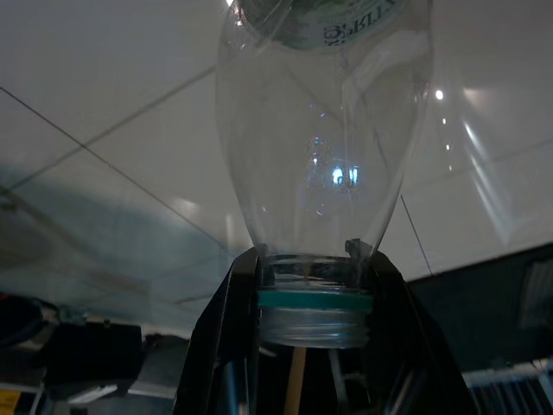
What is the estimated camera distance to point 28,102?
77.0 centimetres

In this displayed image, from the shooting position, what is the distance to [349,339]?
81 mm

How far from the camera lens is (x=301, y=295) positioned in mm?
79

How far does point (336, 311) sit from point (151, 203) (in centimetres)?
99.6

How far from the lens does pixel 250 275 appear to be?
8.8 cm

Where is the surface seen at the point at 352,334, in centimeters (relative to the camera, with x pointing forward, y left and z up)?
(8.1, -1.7, -3.0)

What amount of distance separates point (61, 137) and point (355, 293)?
3.077 ft

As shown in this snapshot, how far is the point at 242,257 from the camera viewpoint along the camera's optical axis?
0.096 m

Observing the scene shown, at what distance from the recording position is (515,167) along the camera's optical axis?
37.54 inches

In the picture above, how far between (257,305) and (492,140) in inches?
38.72

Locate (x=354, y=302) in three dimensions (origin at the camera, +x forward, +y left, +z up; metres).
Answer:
(0.081, -0.018, -0.023)

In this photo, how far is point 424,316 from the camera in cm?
7.8

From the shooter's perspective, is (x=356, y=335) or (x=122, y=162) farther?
(x=122, y=162)

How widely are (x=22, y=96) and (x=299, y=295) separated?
92.0cm

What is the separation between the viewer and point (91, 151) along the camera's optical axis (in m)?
0.865
